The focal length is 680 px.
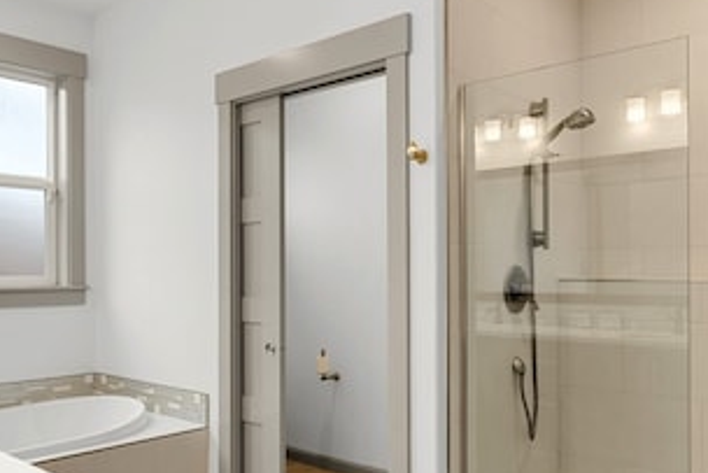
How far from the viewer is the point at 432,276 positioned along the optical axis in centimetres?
238

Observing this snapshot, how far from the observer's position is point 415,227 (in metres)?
2.45

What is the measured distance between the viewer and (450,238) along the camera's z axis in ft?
7.89

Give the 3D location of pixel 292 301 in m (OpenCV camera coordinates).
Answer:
(-0.42, 0.46, 4.69)

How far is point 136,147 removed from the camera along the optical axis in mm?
3626

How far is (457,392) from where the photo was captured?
7.86ft

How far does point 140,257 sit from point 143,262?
1.3 inches

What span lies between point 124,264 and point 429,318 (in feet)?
6.55

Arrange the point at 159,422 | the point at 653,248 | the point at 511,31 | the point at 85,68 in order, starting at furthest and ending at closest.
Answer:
the point at 85,68, the point at 159,422, the point at 511,31, the point at 653,248

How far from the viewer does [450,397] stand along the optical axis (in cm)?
237

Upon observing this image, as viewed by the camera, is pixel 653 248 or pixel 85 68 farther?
pixel 85 68

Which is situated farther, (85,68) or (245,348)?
(85,68)

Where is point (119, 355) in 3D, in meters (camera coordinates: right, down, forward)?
(-1.28, 0.66, 3.70)

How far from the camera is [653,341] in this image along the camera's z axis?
7.65 feet

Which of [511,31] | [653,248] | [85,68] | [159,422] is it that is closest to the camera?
[653,248]

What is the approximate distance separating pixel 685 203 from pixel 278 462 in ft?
6.33

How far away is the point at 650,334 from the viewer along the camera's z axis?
2.33 m

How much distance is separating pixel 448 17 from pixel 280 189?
102cm

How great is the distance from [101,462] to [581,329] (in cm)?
203

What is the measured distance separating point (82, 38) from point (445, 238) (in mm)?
2658

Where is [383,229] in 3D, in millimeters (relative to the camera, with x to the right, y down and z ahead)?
(178, -33, 4154)

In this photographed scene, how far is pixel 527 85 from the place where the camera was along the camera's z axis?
247 centimetres

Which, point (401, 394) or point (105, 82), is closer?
point (401, 394)
